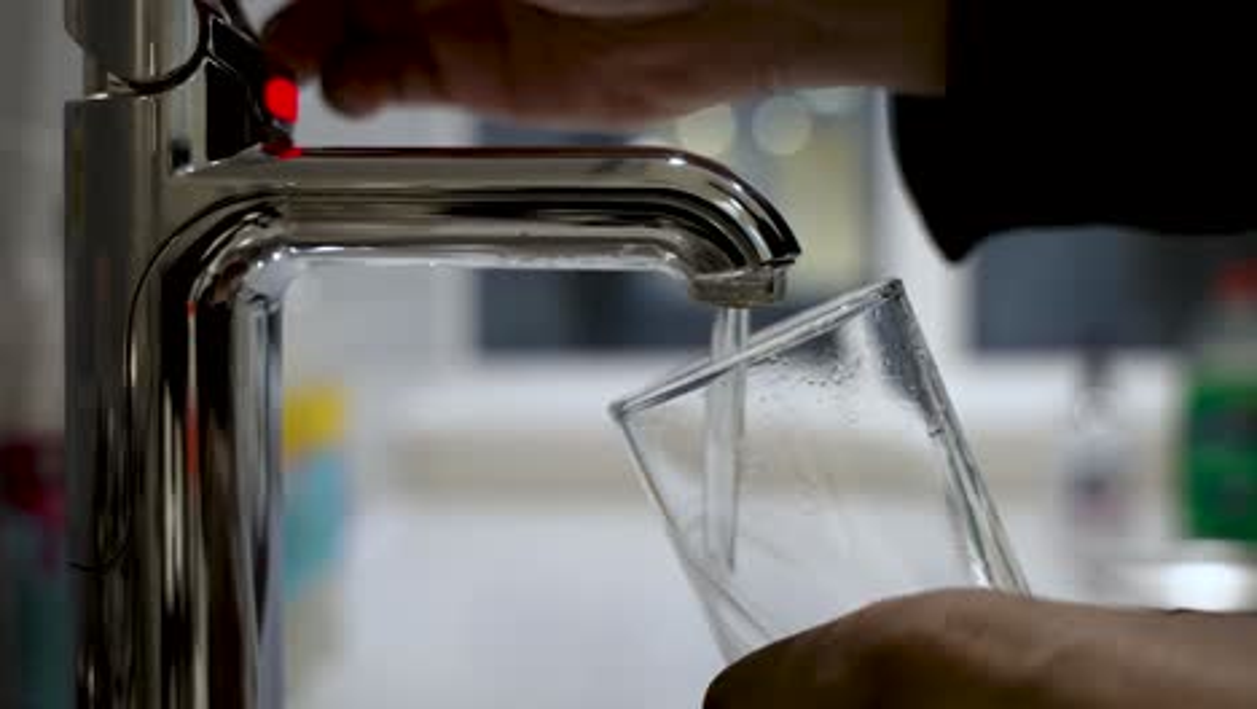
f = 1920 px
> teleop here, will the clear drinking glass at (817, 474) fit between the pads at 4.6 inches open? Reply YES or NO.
YES
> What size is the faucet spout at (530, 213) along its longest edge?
5.4 inches
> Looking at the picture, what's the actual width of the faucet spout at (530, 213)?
1.0 inches
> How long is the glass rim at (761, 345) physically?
3.0 inches
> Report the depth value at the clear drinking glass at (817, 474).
18.4 inches
